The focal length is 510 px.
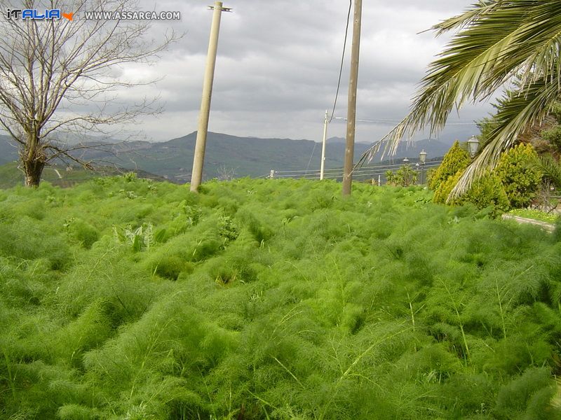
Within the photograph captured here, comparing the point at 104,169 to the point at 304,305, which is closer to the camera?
the point at 304,305

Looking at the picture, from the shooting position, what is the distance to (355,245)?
21.0 ft

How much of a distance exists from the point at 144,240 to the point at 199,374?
135 inches

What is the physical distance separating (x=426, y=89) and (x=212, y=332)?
12.5ft

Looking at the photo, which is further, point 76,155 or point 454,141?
point 454,141

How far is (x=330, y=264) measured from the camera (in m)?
5.12

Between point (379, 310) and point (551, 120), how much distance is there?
2141cm

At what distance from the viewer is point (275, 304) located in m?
4.19

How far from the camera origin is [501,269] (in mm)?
5043

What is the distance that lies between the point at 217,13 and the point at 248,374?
9340 millimetres

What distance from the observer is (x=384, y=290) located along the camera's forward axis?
14.5ft

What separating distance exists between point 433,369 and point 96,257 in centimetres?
295

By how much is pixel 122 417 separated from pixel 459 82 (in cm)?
442

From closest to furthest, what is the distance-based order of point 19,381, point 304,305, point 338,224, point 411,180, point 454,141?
1. point 19,381
2. point 304,305
3. point 338,224
4. point 454,141
5. point 411,180

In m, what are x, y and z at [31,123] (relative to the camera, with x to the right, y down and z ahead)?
(-5.54, -1.93, 11.43)

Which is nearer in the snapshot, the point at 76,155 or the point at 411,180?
the point at 76,155

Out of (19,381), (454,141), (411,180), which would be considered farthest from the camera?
(411,180)

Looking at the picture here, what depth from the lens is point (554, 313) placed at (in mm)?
4449

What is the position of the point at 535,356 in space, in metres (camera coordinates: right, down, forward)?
(1.92, 1.11, 3.86)

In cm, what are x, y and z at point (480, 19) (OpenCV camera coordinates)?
(209, -201, 538)

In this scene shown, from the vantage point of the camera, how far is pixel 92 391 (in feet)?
9.14

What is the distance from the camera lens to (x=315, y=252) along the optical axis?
581cm

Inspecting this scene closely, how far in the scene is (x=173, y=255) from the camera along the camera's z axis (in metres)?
5.45
